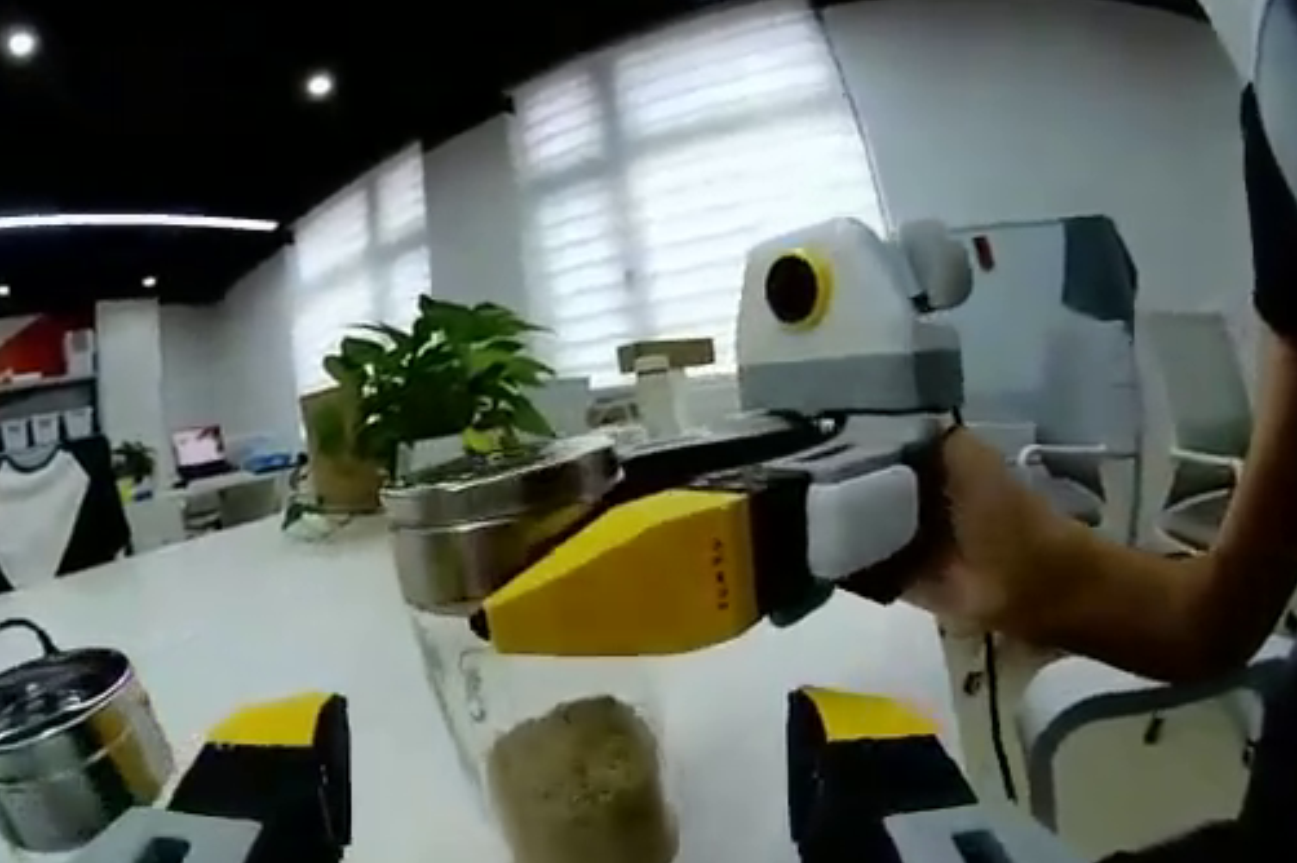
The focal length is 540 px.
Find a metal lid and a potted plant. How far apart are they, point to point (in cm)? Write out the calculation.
Metal lid: at (564, 471), depth ≈ 10.2 cm
Potted plant: at (443, 386), depth ≈ 80.6 cm
Difference in the image plane ≈ 22.6 cm
Depth difference = 80.6 - 10.2 = 70.4 cm
Total distance = √(difference in the image plane² + depth difference²) = √(22.6² + 70.4²) = 73.9 cm
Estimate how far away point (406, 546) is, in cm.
10.5
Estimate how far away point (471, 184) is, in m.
2.728
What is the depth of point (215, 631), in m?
0.414
